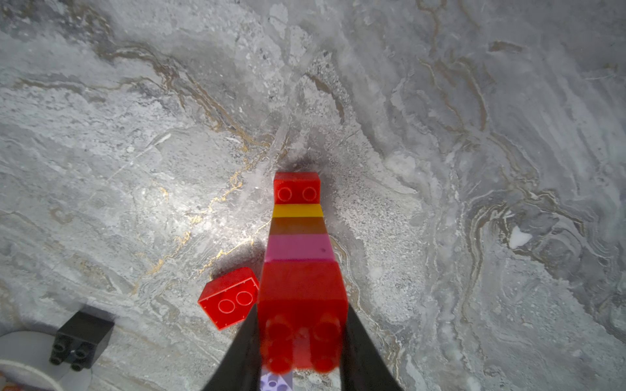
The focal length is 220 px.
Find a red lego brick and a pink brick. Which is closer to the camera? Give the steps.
Red lego brick: pixel (296, 186), depth ≈ 14.0 cm
Pink brick: pixel (288, 247), depth ≈ 10.3 cm
Comparison: 10.3 < 14.0
Answer: pink brick
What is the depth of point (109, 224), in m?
0.16
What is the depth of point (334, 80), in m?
0.14
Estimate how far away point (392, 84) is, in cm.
14.4
